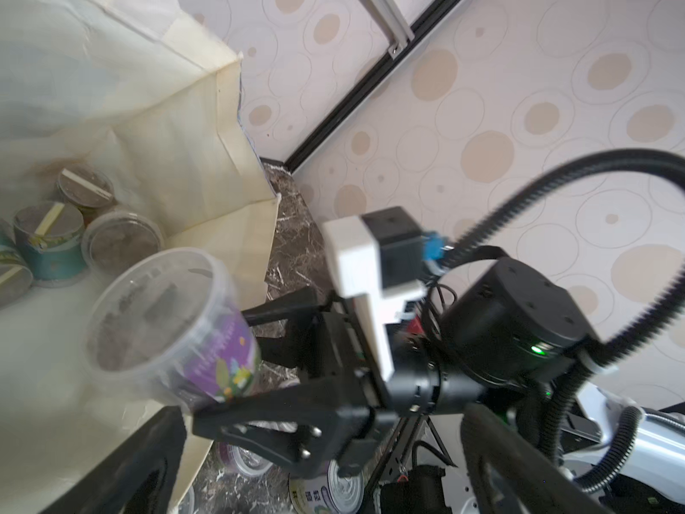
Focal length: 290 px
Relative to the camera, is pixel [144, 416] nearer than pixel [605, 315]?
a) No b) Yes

b) Yes

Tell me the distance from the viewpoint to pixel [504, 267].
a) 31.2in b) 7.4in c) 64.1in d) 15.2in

b) 7.4in

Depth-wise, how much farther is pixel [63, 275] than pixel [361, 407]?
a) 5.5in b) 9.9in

a) 5.5in

